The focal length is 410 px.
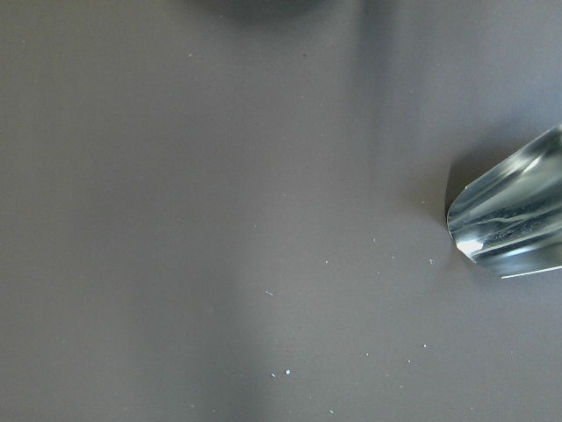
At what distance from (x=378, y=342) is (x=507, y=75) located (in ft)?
0.69

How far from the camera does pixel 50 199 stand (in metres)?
0.29

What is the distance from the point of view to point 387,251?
0.29 m

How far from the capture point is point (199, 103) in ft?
0.92

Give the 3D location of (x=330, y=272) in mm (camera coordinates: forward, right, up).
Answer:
(292, 35, -45)

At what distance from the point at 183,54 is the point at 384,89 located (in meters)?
0.14

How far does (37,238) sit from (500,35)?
0.35 metres

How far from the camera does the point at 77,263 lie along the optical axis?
29.0 centimetres

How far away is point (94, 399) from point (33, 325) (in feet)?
0.23

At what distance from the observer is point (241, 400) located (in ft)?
0.98

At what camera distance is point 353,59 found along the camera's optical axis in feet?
0.92

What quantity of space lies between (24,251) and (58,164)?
0.221 feet

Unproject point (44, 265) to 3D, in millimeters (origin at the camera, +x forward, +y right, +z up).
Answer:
(290, -170, -40)

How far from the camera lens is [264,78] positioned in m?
0.28

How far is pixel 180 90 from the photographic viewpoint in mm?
280

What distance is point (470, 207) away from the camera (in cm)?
27.0

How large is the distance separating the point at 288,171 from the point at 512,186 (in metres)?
0.14

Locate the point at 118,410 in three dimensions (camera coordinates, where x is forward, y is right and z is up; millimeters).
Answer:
(300, -121, -148)
